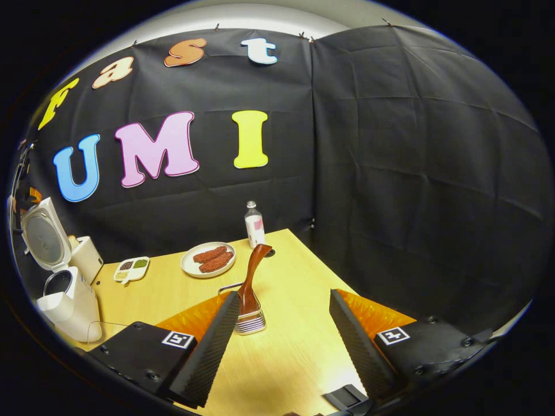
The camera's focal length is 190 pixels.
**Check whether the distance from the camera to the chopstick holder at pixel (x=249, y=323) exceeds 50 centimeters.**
No

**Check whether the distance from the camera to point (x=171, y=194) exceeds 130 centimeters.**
No

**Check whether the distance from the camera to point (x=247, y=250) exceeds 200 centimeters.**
No

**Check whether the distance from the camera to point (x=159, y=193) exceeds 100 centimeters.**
No

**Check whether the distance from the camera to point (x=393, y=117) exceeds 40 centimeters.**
Yes

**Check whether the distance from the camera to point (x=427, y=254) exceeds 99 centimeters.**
No

